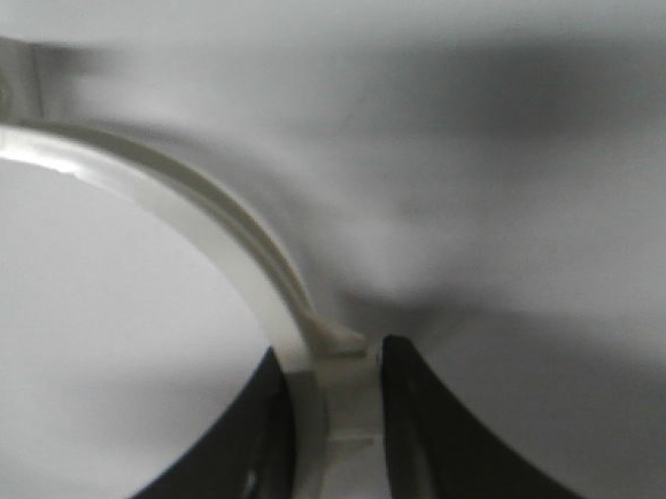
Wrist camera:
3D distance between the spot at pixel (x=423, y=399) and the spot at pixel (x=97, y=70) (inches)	3.9
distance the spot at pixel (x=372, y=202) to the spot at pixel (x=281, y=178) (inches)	0.8
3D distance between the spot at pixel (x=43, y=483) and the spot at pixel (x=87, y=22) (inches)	4.5
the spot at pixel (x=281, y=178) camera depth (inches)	5.1
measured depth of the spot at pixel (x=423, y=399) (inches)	3.5
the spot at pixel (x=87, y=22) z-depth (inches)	4.9
